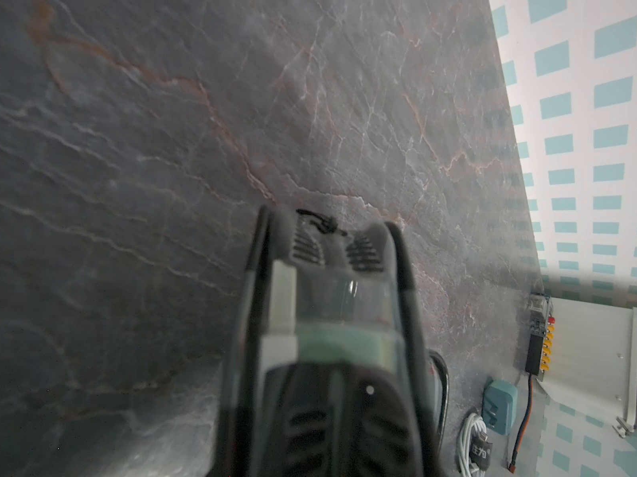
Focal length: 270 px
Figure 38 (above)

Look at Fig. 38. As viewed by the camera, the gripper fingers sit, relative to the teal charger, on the left.
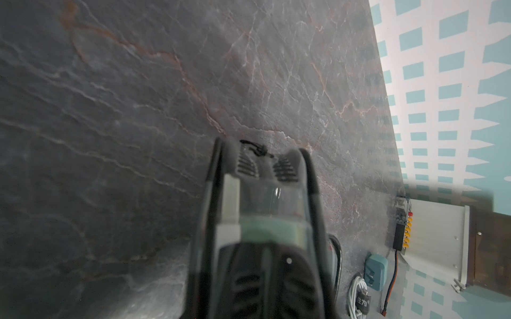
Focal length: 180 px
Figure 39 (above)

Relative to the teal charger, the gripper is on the left.
